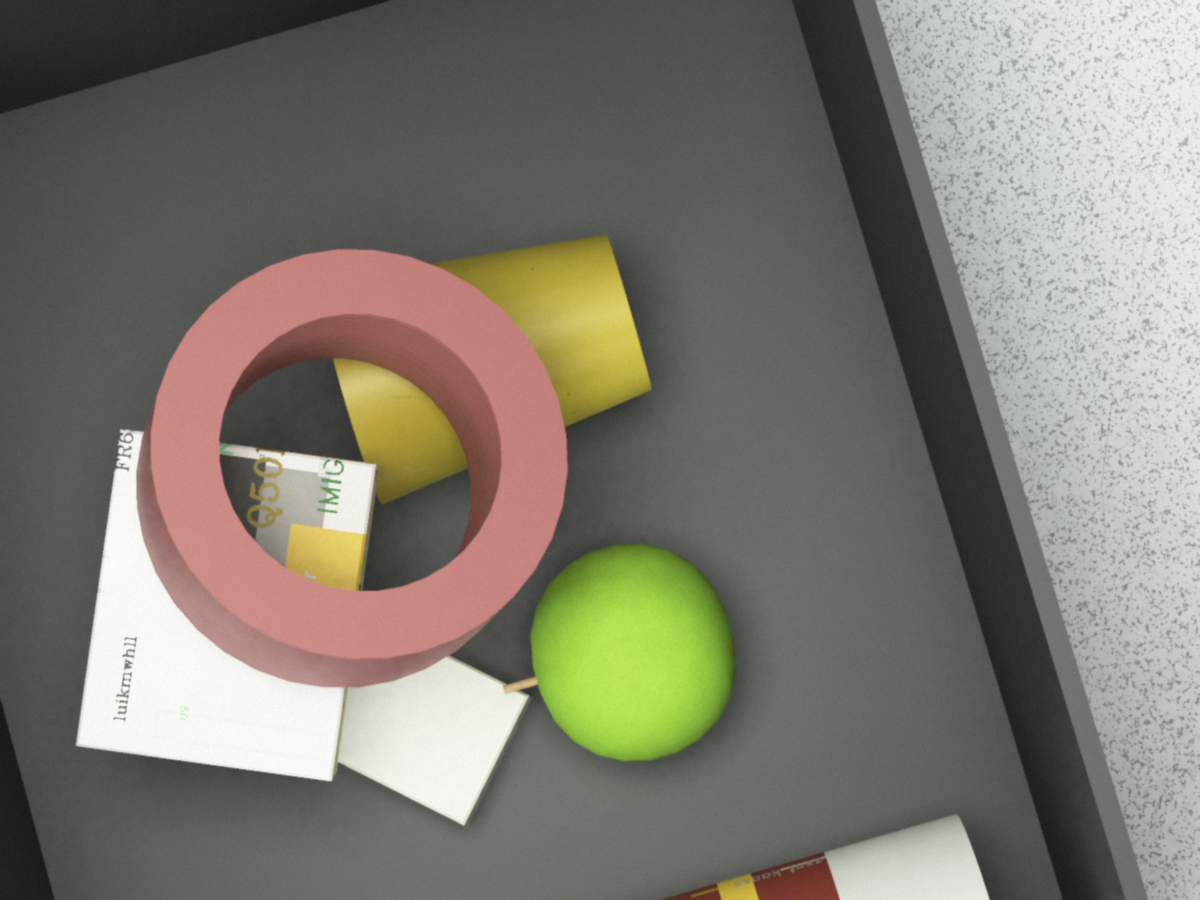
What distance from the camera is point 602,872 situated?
3.466 feet

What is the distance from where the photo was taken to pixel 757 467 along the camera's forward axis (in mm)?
1068

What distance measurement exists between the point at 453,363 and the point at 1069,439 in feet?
0.69

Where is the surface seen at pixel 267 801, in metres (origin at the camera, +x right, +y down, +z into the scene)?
(-0.100, 0.105, 1.062)

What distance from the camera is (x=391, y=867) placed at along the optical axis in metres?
1.06

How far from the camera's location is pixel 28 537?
1072 millimetres

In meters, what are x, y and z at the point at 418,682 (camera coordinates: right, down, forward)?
(-0.054, 0.069, 1.044)

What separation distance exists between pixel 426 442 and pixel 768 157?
0.15 m

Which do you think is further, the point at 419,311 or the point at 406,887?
the point at 406,887

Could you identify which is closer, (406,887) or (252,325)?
(252,325)

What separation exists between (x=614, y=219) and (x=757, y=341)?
0.188 feet

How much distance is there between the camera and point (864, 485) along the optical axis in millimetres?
1066

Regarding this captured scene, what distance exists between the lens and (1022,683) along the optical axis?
3.233ft

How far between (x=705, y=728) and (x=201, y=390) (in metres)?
0.19

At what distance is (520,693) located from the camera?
1.04 meters

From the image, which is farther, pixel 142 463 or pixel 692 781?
pixel 692 781

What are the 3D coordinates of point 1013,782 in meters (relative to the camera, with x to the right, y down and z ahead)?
(0.123, 0.099, 1.056)

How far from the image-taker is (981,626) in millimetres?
1057

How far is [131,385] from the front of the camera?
3.530ft

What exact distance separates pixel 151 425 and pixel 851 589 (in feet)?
0.78

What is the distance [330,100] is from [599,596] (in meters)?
0.19
